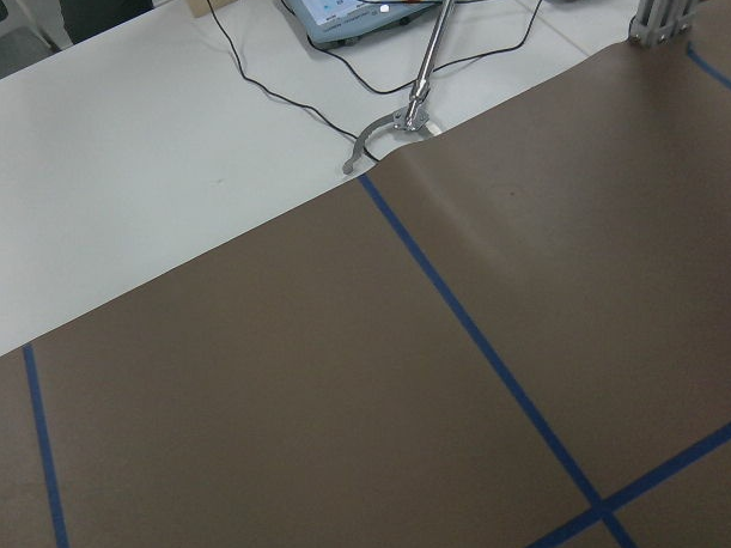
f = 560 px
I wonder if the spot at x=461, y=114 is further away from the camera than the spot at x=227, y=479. yes
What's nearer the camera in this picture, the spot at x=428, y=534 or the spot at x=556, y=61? spot at x=428, y=534
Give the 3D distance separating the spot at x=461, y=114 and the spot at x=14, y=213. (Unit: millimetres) 674
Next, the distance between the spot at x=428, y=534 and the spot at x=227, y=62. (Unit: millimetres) 798
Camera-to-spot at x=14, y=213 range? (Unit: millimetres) 829
